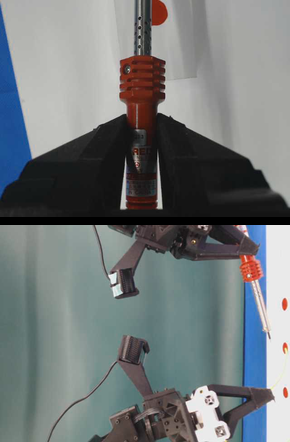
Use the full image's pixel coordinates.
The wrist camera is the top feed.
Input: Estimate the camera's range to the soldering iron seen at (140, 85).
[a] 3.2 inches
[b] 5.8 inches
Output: b
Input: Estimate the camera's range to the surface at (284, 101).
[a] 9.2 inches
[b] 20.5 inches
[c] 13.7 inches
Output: a
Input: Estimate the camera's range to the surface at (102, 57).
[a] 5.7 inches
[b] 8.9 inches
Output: b
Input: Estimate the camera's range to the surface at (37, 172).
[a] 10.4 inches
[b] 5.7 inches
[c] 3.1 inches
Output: c
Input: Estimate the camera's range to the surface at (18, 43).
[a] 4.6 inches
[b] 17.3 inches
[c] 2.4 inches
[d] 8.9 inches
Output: d
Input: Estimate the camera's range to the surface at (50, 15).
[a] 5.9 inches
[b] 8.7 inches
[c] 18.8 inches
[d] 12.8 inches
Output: b
